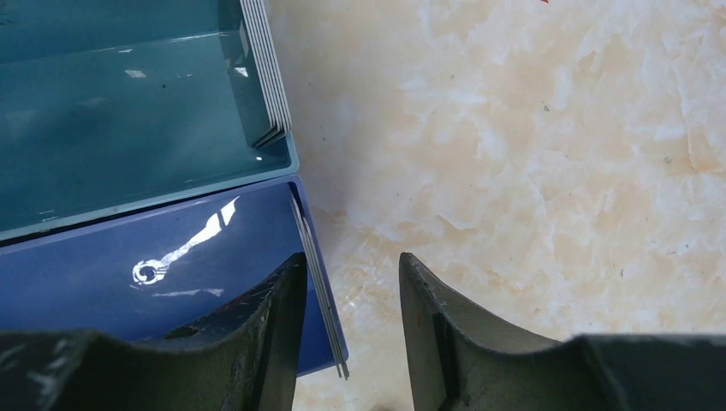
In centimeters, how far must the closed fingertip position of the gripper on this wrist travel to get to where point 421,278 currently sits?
4.4

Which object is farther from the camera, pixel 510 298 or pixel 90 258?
pixel 510 298

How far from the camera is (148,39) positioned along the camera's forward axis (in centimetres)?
17.0

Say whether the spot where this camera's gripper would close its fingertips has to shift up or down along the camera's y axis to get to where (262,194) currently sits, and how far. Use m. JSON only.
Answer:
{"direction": "up", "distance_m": 0.027}

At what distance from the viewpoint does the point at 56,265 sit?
0.580ft

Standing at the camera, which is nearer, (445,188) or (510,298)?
(445,188)

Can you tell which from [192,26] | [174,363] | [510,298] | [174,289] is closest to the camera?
[174,363]

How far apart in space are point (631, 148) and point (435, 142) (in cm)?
13.7

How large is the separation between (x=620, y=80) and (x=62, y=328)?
344 mm

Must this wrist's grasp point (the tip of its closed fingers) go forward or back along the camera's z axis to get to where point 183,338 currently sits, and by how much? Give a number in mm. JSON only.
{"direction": "back", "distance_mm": 84}

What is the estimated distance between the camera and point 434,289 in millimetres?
102

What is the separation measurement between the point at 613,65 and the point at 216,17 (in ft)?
0.757

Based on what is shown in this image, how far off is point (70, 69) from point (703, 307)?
1.387 ft

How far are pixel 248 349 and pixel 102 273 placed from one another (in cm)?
16.0

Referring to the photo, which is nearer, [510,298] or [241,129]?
[241,129]

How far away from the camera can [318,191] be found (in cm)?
20.1

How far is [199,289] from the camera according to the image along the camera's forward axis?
194 millimetres

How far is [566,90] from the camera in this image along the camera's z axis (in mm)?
223

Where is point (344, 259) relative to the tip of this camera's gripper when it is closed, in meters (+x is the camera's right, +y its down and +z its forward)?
(-0.007, 0.009, 0.060)

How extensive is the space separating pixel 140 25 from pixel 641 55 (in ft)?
0.926

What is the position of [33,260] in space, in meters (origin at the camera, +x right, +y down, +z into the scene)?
(-0.157, 0.025, 0.174)

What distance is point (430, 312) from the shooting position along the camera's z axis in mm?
86

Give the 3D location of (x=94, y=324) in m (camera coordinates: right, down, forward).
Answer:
(-0.136, 0.059, 0.185)

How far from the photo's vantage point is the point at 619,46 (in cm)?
22.6

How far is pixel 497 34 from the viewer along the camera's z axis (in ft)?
0.685

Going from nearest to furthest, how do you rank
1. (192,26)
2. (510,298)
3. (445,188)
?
(192,26), (445,188), (510,298)

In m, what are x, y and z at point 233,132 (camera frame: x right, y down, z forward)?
(-0.065, -0.038, 0.184)
